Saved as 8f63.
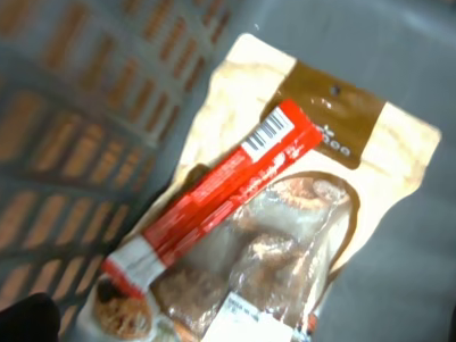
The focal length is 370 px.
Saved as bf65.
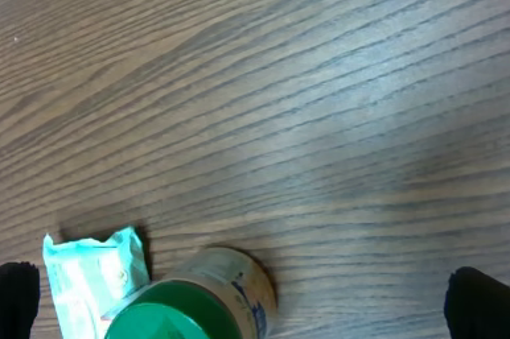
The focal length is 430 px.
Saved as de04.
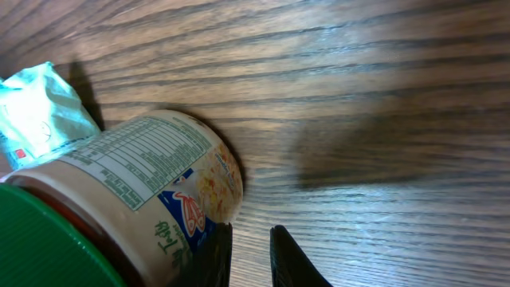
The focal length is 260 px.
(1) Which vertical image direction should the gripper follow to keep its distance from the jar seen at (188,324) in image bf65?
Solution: up
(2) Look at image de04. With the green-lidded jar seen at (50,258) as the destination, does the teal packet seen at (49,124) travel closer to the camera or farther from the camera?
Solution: closer
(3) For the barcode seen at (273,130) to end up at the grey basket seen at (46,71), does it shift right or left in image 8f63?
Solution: left
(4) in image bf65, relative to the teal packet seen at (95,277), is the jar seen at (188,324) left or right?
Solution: right
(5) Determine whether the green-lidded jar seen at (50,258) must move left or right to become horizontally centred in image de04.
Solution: right
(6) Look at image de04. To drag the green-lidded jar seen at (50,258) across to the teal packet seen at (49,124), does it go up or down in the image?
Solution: up
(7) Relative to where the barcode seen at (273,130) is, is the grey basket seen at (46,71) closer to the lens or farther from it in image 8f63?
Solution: closer
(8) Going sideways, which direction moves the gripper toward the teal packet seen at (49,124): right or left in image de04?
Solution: left
